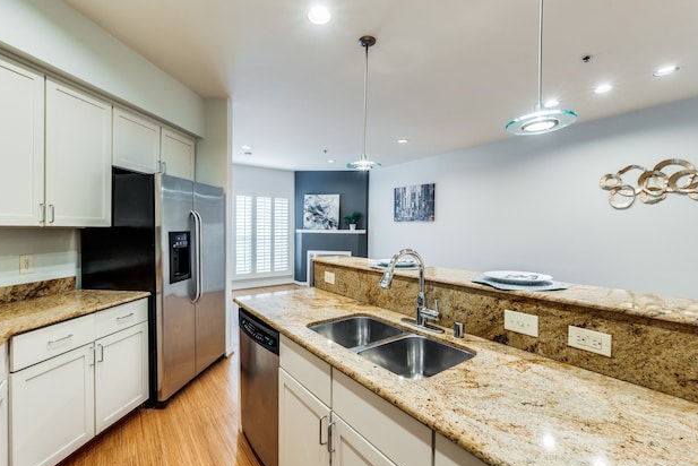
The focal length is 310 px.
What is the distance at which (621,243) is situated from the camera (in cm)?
360

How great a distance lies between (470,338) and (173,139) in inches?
120

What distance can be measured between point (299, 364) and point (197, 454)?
47.0 inches

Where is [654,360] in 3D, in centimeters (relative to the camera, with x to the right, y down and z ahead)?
(93, 39, 95)

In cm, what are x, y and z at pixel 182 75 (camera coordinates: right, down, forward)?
(-150, -142, 274)

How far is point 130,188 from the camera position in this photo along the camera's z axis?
2.28 metres

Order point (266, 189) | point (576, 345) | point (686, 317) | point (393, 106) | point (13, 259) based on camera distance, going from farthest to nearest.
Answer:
point (266, 189)
point (393, 106)
point (13, 259)
point (576, 345)
point (686, 317)

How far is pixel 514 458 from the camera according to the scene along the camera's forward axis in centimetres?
66

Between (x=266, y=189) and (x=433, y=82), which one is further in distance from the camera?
(x=266, y=189)

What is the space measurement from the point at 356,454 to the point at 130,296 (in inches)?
76.2

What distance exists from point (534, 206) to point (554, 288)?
3.65 m

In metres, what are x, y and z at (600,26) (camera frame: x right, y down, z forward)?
(1.65, -1.36, 2.04)

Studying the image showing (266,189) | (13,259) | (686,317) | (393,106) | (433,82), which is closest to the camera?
(686,317)

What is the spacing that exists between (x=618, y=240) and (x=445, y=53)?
307 centimetres

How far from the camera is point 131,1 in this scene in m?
1.85

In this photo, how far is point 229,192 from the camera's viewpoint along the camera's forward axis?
3.21 meters

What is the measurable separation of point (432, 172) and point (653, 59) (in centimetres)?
349

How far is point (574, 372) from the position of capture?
107 cm

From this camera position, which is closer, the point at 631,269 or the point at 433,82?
the point at 433,82

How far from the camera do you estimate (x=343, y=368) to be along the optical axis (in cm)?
109

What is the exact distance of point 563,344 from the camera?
1.14 m

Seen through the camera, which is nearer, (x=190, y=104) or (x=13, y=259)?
(x=13, y=259)

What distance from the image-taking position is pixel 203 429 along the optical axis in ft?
7.00
